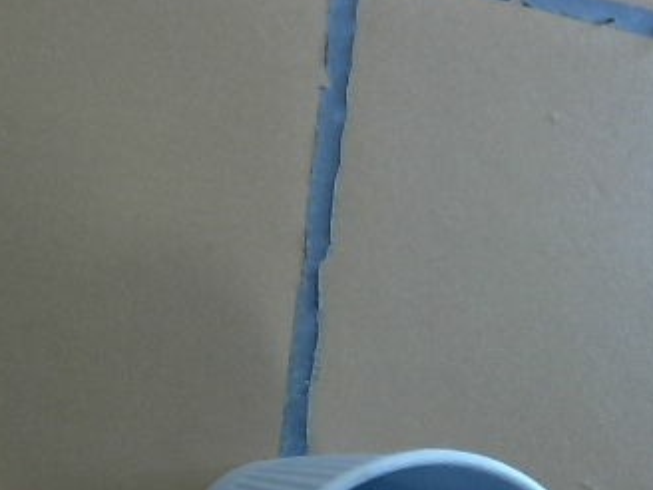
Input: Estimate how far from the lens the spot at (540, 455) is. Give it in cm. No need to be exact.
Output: Maybe 31 centimetres.
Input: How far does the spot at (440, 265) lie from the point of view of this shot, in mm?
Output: Close to 304 millimetres.
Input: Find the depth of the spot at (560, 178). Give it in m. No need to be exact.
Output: Close to 0.32 metres.
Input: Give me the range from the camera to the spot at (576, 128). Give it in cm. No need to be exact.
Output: Estimated at 33 centimetres.
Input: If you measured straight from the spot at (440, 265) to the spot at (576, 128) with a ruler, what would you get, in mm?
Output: Close to 71 millimetres.
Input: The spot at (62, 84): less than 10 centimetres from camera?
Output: no
